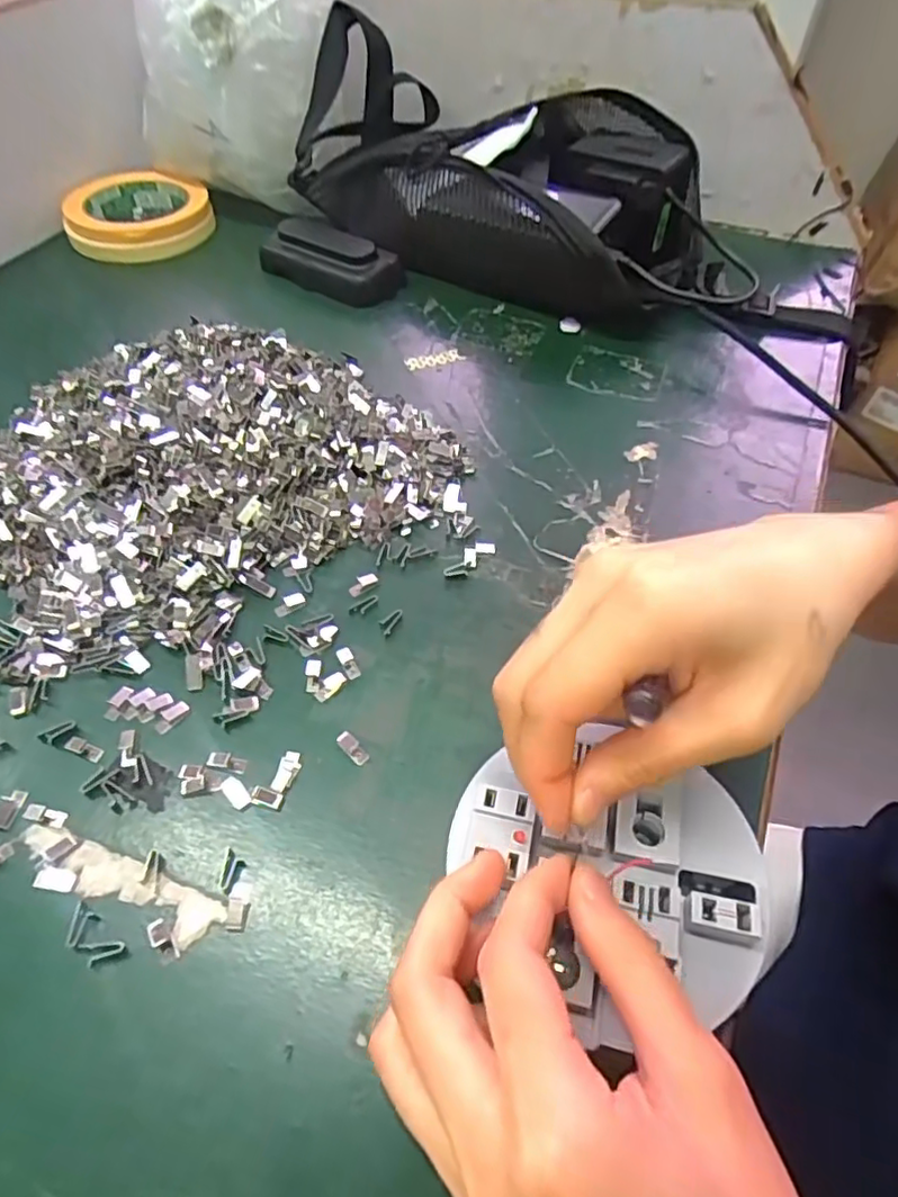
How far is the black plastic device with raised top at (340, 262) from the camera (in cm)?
48.3
